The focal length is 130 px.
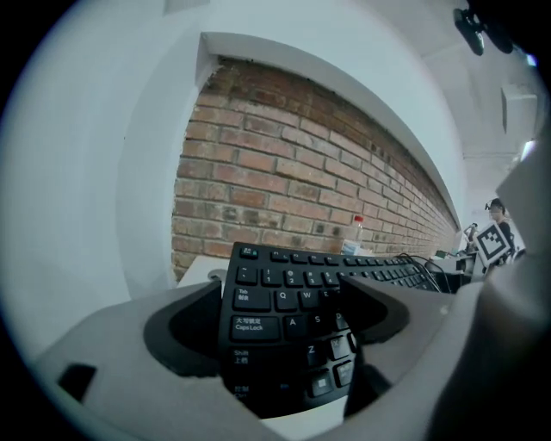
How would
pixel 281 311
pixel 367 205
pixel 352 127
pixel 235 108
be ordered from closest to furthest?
pixel 281 311, pixel 235 108, pixel 352 127, pixel 367 205

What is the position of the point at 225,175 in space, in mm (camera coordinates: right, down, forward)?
(-151, -129, 356)

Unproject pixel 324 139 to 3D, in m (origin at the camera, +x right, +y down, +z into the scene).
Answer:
(0.167, -0.288, 0.410)

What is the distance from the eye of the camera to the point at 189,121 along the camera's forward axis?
0.966ft

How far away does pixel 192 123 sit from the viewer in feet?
0.98

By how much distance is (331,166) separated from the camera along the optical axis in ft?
1.43

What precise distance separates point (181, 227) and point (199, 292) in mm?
374

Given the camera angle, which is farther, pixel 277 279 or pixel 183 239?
pixel 183 239

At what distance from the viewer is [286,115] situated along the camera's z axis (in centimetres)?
36.3

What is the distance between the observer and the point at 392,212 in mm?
571

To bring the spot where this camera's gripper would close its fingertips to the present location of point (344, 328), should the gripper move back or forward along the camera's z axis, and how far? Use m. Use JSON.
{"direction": "back", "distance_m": 0.032}

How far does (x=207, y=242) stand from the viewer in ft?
1.22

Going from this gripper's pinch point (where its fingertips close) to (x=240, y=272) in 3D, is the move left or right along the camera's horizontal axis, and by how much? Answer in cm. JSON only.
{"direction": "left", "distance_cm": 3.8}

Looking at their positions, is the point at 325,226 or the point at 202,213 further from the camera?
the point at 325,226

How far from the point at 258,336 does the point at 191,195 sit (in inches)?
15.47

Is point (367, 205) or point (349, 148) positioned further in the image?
point (367, 205)

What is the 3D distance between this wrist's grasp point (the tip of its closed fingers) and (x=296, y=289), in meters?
0.01

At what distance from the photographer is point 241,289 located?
89 mm

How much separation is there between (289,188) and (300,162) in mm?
96

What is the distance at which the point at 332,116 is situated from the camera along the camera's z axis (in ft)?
1.31

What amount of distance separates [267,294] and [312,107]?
559mm

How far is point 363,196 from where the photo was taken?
0.50 meters

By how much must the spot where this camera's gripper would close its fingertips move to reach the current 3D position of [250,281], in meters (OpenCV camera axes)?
(-0.029, -0.004, -0.015)

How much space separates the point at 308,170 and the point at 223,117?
32.1 centimetres

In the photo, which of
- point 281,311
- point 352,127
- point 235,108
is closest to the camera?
point 281,311

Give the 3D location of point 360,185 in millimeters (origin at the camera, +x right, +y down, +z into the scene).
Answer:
(347, -141, 484)

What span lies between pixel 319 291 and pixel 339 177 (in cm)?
45.8
